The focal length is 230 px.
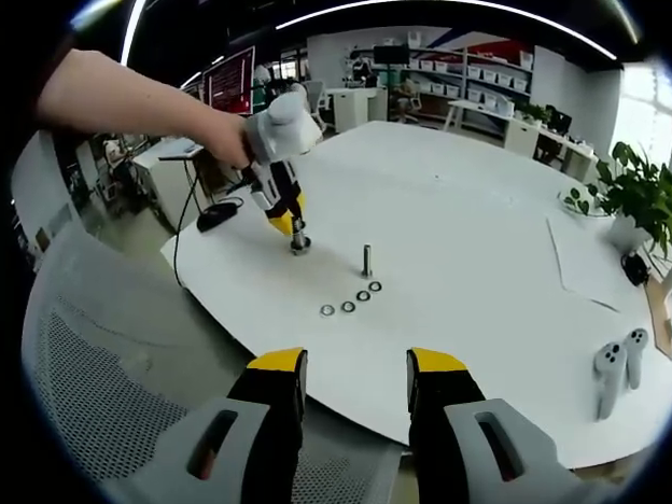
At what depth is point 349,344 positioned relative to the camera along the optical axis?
26.6 cm

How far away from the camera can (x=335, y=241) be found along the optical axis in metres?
0.405

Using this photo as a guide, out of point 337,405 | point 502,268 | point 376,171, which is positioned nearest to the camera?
point 337,405

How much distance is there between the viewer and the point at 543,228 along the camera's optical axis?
375 mm

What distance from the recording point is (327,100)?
3309 millimetres

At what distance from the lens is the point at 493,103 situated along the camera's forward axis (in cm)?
206.8

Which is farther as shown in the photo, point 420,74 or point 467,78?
point 420,74

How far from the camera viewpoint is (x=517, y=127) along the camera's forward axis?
169.7 centimetres

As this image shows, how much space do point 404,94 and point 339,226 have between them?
4375mm

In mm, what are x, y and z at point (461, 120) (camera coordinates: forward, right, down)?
(3833, 2725, -2926)

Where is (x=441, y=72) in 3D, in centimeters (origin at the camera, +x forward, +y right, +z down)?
(345.1, 225.6, -399.1)

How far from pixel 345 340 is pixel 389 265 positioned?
0.143 meters

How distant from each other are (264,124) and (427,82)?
5.591 m

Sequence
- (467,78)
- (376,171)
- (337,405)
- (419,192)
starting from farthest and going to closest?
(467,78), (376,171), (419,192), (337,405)

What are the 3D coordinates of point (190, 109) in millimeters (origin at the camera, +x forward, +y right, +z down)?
(186, -174, -165)

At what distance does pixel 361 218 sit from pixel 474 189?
33.5 centimetres

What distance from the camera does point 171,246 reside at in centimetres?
45.8

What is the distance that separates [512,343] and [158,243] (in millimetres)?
2581

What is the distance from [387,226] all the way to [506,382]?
33.7 cm

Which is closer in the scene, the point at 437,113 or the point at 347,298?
the point at 347,298

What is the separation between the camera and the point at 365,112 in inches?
128.52

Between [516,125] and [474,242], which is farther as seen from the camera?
[516,125]

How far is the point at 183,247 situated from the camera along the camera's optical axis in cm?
44.8
